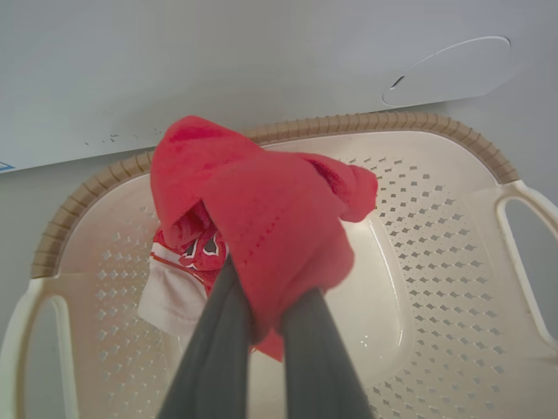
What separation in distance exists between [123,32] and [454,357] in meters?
0.351

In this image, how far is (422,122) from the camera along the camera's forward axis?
0.195m

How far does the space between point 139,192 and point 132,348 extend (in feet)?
0.364

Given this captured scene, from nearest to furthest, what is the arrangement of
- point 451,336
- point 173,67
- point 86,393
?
point 86,393 → point 173,67 → point 451,336

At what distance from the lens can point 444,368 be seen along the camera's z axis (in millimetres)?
259

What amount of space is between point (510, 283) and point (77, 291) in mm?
291

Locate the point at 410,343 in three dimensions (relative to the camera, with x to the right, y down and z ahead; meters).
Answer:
(0.136, 0.138, 0.302)

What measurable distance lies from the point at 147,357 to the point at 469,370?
259mm

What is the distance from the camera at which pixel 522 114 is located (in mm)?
377

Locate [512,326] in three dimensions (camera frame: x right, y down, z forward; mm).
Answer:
(173, 87, 214)

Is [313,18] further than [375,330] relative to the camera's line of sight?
No

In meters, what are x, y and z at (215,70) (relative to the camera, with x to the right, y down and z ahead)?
(-0.047, -0.102, 0.207)

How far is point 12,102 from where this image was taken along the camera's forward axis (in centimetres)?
19.7

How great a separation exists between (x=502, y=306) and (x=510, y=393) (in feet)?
0.196

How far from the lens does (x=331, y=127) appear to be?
0.194m

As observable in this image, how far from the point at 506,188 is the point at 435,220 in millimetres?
73

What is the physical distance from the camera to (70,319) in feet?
0.500

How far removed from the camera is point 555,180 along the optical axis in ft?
1.178

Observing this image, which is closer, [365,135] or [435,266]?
[365,135]

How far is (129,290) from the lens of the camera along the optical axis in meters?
0.209

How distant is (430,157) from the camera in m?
0.227

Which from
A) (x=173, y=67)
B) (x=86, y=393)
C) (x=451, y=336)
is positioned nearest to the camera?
(x=86, y=393)
